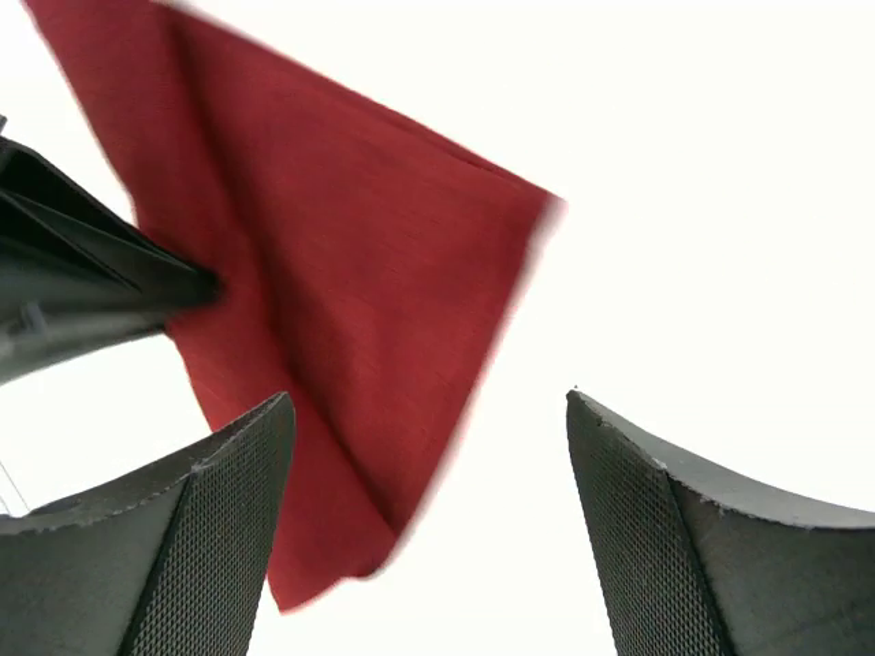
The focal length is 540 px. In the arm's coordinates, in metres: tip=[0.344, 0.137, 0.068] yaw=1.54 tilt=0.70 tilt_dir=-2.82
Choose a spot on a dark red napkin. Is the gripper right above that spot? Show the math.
Dark red napkin: pixel (365, 242)
Spot straight below the gripper: (473, 349)
Error right in the picture ≈ -0.043 m
Error up in the picture ≈ 0.041 m
Picture right, in the arm's axes = (cos(yaw), sin(yaw)) = (cos(1.54), sin(1.54)) = (0.031, 1.000)
Picture up, in the arm's axes = (-sin(yaw), cos(yaw)) = (-1.000, 0.031)
Move = error right × picture right + error up × picture up = -0.043 × (0.031, 1.000) + 0.041 × (-1.000, 0.031) = (-0.042, -0.042) m
Target = tip + move = (0.344, 0.137) + (-0.042, -0.042) = (0.302, 0.095) m
Length of the move = √((-0.042)² + (-0.042)²) = 0.059 m
Lined up (within 0.02 m)? 0.059 ≥ 0.02, so no
